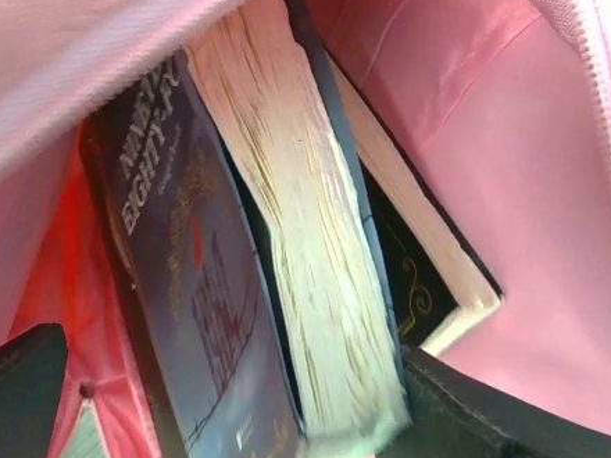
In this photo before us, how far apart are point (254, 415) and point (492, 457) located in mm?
60

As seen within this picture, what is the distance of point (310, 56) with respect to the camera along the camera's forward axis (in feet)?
0.413

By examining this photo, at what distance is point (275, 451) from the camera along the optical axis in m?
0.122

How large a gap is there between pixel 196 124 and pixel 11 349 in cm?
6.2

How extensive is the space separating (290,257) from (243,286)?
14mm

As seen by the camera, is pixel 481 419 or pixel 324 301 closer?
pixel 481 419

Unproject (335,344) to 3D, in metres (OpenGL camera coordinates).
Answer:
(0.005, -0.022, -0.116)

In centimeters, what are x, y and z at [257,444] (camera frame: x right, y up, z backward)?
(-1.1, -4.8, -12.9)

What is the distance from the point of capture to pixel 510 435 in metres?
0.083

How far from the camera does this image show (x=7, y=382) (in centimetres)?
10.4

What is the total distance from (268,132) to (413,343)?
0.280ft

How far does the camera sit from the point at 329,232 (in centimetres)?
11.8

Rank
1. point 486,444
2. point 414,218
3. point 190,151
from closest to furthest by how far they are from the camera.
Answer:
point 486,444, point 190,151, point 414,218

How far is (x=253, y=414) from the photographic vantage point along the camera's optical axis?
0.129 meters

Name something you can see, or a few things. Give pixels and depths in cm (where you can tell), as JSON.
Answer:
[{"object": "gold ornament", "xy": [410, 282], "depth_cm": 17.8}, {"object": "dark-covered book", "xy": [202, 317]}]

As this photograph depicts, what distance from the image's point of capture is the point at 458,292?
0.170 metres

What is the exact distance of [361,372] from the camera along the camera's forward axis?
0.381 ft

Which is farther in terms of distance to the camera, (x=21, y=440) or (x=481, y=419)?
(x=21, y=440)
